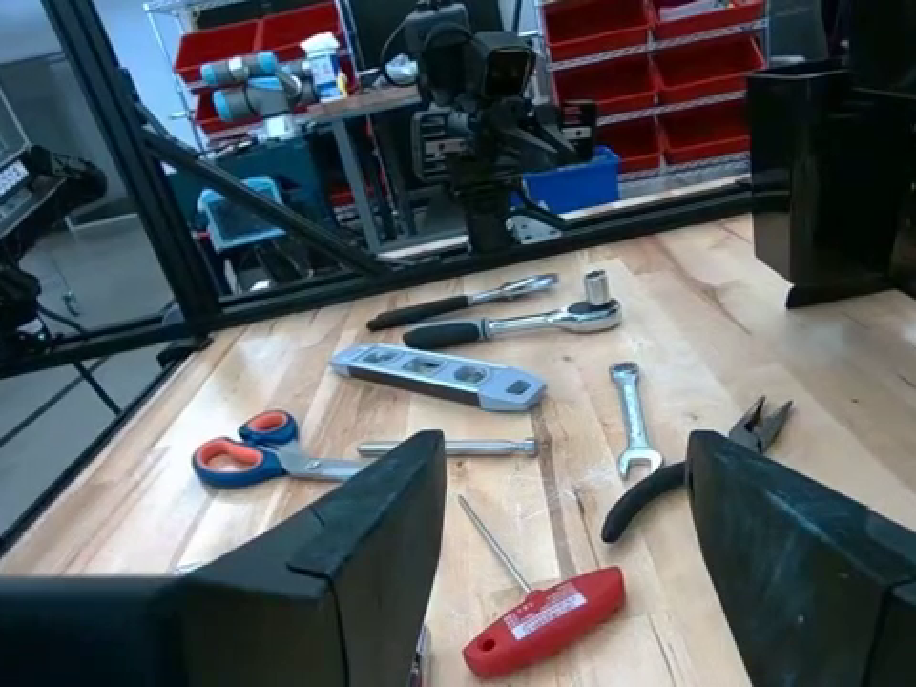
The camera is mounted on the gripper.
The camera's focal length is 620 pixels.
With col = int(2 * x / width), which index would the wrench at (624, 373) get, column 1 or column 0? column 1
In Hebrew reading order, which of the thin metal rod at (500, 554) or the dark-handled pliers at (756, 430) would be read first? the dark-handled pliers
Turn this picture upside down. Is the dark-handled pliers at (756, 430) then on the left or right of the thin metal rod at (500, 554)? left
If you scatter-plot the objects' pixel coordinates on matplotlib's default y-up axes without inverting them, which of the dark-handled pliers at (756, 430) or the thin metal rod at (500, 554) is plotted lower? the dark-handled pliers
